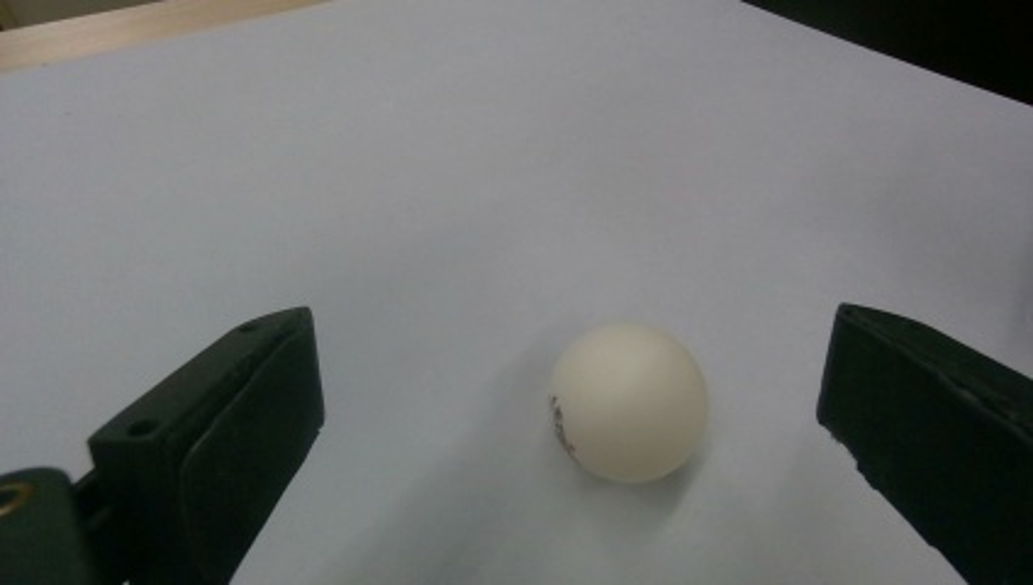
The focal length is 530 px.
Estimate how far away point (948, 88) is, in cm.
32.9
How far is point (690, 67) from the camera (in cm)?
31.4
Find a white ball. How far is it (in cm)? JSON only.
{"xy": [629, 388], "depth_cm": 12.2}
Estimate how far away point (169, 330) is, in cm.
16.3
